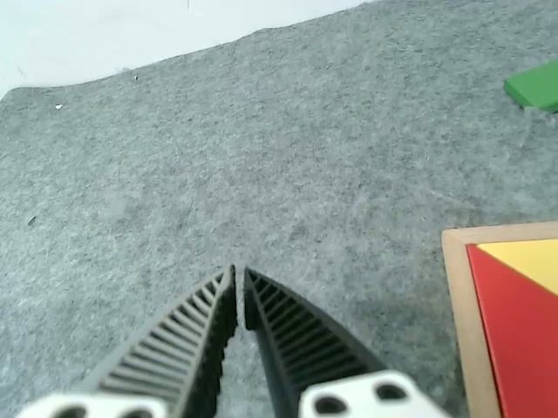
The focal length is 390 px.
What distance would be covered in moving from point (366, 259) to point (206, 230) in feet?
0.339

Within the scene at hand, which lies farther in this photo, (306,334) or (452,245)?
(452,245)

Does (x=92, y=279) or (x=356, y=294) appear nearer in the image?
(x=356, y=294)

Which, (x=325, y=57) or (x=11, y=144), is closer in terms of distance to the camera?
(x=325, y=57)

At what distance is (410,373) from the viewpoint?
0.533 ft

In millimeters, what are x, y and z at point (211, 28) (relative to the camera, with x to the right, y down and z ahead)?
(-65, -180, 384)

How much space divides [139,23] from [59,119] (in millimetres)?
125

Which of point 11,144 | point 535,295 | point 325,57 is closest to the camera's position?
point 535,295

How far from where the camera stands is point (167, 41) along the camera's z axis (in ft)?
1.313

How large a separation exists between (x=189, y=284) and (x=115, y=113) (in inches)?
8.67

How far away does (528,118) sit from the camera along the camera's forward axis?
0.214 metres

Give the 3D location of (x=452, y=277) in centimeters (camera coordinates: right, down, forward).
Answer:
(7.8, 2.9, 17.7)

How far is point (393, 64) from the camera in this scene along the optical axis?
0.279 meters

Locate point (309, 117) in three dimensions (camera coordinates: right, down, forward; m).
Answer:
(0.022, -0.068, 0.277)

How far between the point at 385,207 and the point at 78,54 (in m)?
0.388

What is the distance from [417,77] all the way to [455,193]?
101 millimetres

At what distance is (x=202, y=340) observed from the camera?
9.3cm

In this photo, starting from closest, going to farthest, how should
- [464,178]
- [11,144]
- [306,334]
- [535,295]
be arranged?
[306,334]
[535,295]
[464,178]
[11,144]

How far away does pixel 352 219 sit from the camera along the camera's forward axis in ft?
0.704

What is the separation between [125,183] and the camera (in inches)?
11.98

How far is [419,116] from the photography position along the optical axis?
242mm

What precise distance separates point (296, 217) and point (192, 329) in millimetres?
138

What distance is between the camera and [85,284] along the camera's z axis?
0.844 feet
